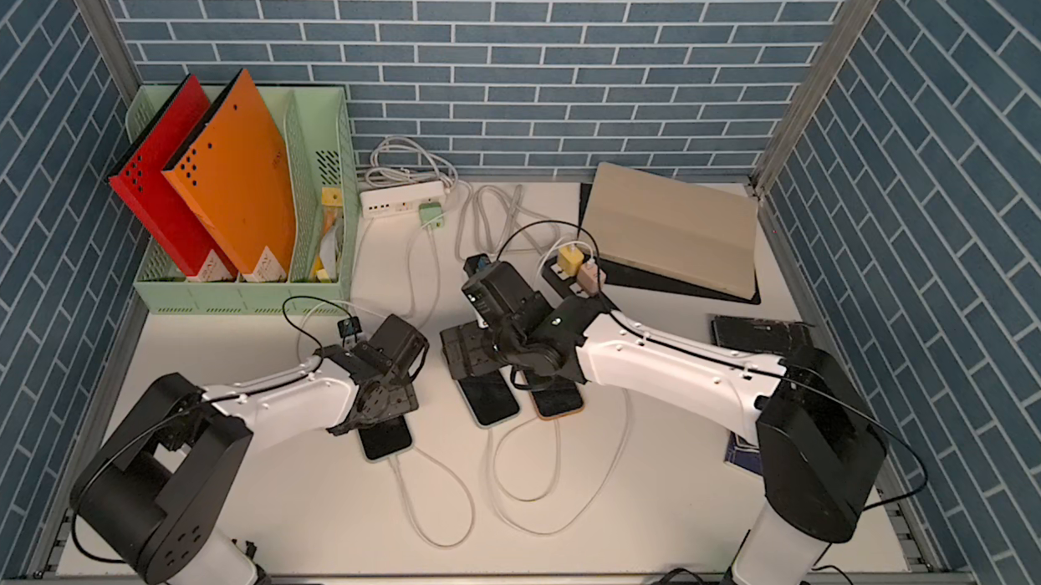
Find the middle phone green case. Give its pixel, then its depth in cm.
(487, 404), 90.4 cm
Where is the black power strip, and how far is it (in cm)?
(568, 284), 104.4 cm
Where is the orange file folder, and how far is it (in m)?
(232, 172), 0.847 m
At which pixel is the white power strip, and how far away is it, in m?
(404, 204), 1.157 m
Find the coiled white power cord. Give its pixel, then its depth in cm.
(509, 221), 114.3 cm
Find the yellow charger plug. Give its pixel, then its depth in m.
(570, 258), 1.024 m
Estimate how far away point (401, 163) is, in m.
1.232
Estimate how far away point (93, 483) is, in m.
0.462
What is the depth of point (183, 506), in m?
0.445
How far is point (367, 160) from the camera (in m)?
1.220
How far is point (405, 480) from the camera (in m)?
0.862
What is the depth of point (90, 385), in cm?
98.6
